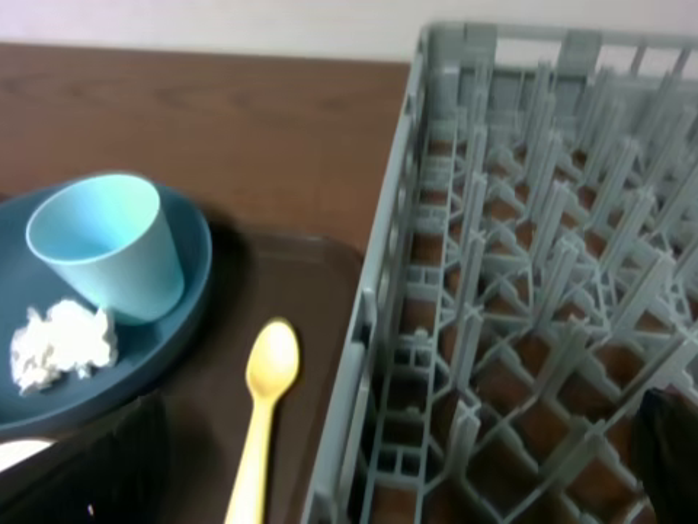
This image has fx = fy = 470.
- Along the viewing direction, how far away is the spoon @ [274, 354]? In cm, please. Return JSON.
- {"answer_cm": 31.2}
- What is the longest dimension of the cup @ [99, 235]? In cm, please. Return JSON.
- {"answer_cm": 9.8}
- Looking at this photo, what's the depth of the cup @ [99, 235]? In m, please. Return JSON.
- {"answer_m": 0.316}
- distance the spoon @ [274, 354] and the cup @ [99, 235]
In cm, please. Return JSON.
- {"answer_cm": 14.3}
